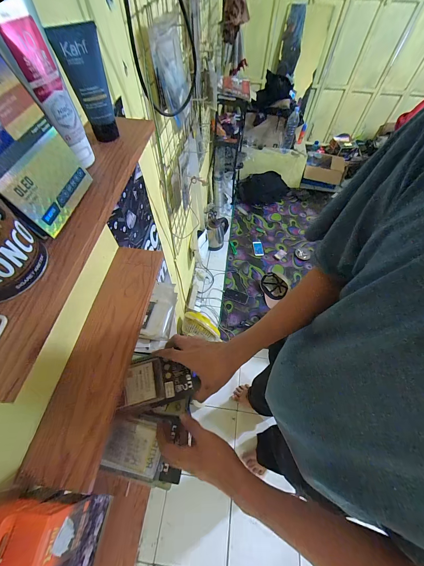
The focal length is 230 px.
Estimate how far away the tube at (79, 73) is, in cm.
28.5
